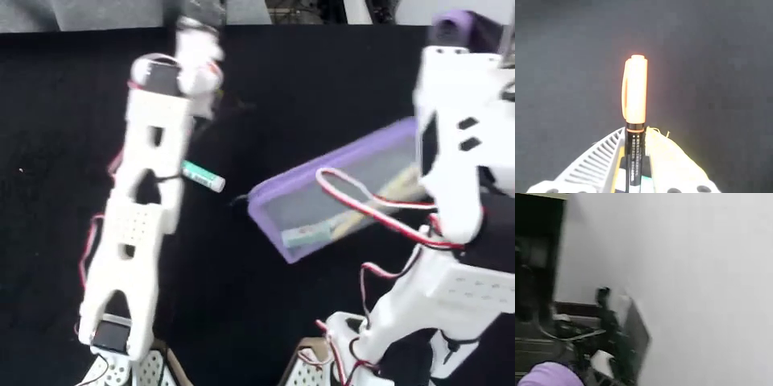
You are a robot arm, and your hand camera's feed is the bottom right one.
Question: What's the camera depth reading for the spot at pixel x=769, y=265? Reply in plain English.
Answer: That's 0.75 m.

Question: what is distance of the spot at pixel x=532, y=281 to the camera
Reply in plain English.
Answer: It's about 1.95 m away.

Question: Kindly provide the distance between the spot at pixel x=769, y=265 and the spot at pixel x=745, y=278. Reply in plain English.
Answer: Straight line: 0.08 m.

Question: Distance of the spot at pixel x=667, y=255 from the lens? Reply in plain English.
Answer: 1.25 m.

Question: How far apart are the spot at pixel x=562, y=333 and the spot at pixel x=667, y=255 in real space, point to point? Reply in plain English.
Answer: They're about 0.81 m apart.

